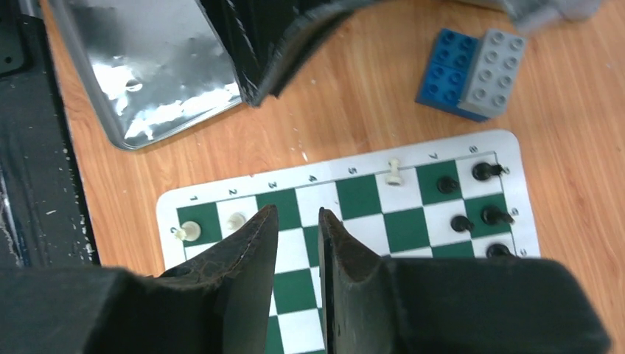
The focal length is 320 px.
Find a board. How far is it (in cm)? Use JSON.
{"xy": [396, 217], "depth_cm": 28.6}
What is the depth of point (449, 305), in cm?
3.1
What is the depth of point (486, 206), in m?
0.283
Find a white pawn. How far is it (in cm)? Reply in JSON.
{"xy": [393, 178], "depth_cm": 28.5}
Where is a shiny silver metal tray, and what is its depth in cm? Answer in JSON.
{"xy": [150, 58], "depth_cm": 29.8}
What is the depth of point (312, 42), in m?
0.169
